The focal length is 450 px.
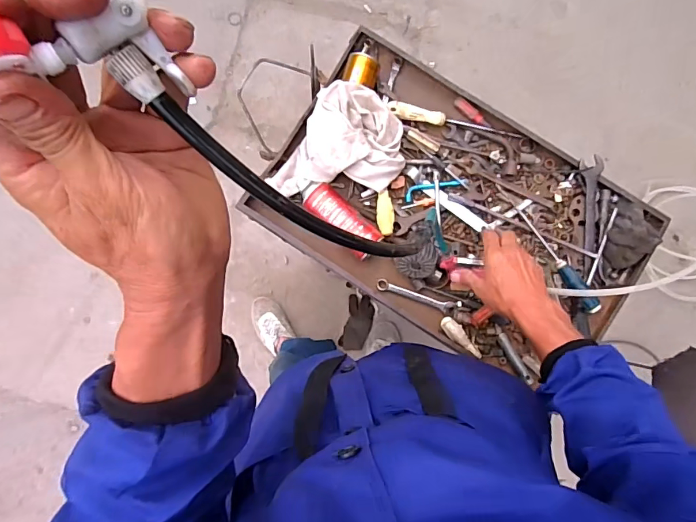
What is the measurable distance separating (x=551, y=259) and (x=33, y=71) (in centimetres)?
75.2

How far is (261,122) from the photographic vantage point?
1.493 metres

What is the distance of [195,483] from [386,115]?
2.013 feet

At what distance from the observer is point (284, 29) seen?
1.516 meters

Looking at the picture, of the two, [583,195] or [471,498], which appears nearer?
[471,498]

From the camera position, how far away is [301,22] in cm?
151.5

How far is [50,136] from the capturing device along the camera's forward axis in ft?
0.623

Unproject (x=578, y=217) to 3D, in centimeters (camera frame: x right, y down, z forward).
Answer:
(40.3, -7.6, 75.4)

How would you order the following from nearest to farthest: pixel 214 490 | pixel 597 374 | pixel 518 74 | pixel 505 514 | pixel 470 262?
pixel 505 514
pixel 214 490
pixel 597 374
pixel 470 262
pixel 518 74

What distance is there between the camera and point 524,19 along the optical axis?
1380 millimetres

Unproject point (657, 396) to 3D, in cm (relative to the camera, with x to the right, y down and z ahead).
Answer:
(29.7, 13.0, 40.9)

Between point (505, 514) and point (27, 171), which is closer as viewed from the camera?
point (27, 171)

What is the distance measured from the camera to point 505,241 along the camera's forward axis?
0.620 meters

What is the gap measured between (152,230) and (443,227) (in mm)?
625

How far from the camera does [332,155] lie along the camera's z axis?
73.6 cm

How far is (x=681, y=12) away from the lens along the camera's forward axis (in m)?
1.388

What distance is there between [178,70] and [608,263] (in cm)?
74.8

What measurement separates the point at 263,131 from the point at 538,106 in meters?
0.909

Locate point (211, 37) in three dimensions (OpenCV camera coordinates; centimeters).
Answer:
(-44.1, -72.9, 149.2)

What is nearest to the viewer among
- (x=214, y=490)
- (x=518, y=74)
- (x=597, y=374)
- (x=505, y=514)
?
(x=505, y=514)

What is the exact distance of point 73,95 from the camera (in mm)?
216

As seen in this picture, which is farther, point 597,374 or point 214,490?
point 597,374

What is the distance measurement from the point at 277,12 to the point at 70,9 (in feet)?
5.031
